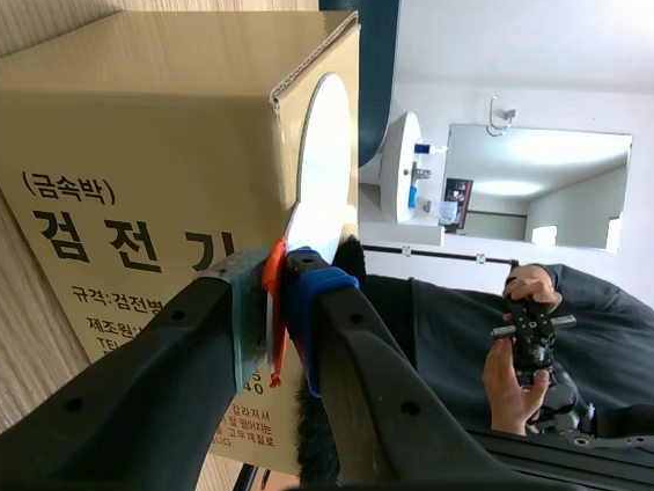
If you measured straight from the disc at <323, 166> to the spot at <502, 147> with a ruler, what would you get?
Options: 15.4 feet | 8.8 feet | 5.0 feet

8.8 feet

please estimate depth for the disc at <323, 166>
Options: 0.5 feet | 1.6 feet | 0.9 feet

0.5 feet

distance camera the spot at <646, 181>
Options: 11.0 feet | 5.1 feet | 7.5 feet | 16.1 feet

7.5 feet

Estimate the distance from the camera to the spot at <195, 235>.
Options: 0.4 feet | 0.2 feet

0.4 feet

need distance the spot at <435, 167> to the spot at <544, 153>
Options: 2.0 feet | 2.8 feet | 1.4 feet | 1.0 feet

2.0 feet

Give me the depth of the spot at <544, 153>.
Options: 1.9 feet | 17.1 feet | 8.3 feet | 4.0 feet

8.3 feet

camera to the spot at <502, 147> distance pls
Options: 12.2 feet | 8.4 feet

8.4 feet

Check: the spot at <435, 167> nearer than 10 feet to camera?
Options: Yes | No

Yes

